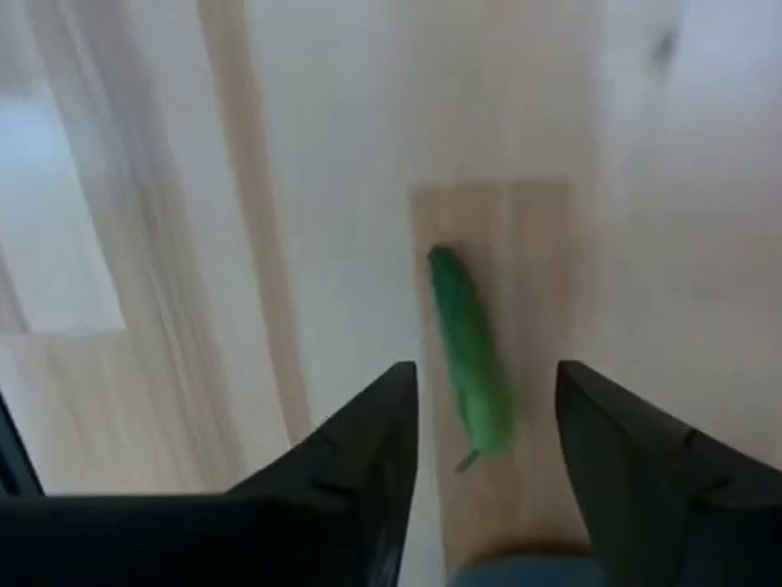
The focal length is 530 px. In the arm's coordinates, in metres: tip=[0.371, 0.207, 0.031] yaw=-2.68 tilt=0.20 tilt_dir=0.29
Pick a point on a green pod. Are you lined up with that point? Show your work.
Green pod: at (484, 398)
Going straight down, the gripper lands at: (502, 337)
Gap right in the image ≈ -0.004 m
Gap up in the image ≈ -0.016 m
Image right, in the arm's axes = (cos(yaw), sin(yaw)) = (cos(-2.68), sin(-2.68)) = (-0.895, -0.445)
Image up, in the arm's axes = (-sin(yaw), cos(yaw)) = (0.445, -0.895)
Move = gap right × image right + gap up × image up = -0.004 × (-0.895, -0.445) + (-0.016) × (0.445, -0.895) = (-0.004, 0.016) m
Target = tip + move = (0.371, 0.207) + (-0.004, 0.016) = (0.367, 0.223) m
Distance to move = √((-0.004)² + 0.016²) = 0.016 m
Lined up (within 0.02 m)? 0.016 < 0.02, so yes
